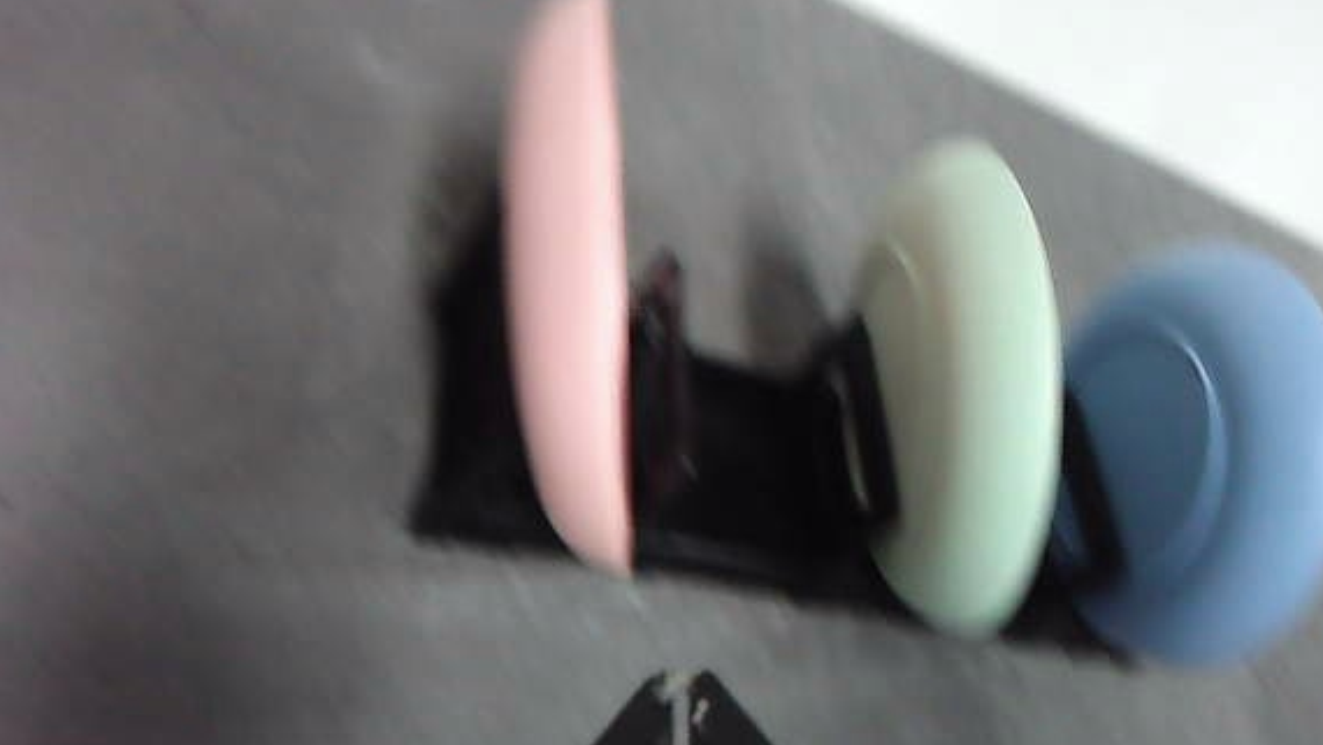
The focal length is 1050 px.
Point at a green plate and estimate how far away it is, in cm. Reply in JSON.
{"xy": [955, 286], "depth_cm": 35.9}
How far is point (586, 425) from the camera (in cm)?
28.2
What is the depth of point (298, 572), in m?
0.359
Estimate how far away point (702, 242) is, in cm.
55.6
